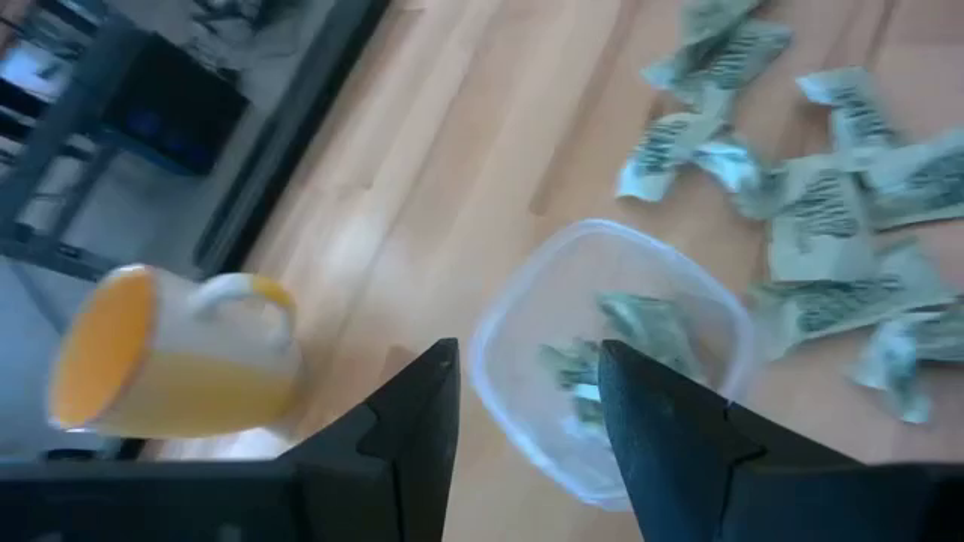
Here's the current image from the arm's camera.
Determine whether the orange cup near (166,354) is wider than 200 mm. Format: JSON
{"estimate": false}

